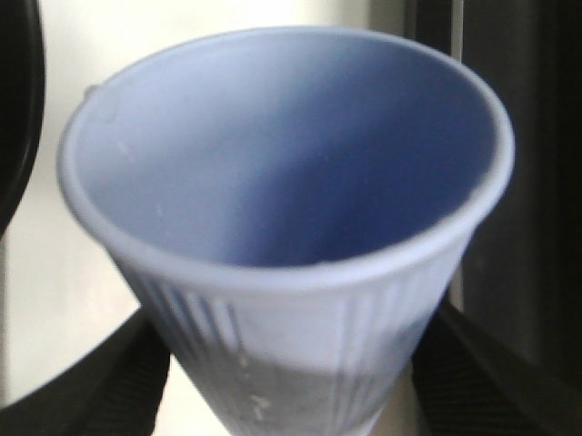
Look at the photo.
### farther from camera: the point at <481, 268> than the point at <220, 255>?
yes

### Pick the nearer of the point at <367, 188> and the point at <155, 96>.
the point at <155, 96>

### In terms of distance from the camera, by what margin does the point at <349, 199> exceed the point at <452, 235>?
7.6 cm

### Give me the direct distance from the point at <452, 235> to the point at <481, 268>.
26.1 cm

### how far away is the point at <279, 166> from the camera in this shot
14.0 cm

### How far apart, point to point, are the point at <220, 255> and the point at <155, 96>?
5.1 cm

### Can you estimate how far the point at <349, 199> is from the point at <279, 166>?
2.5 cm

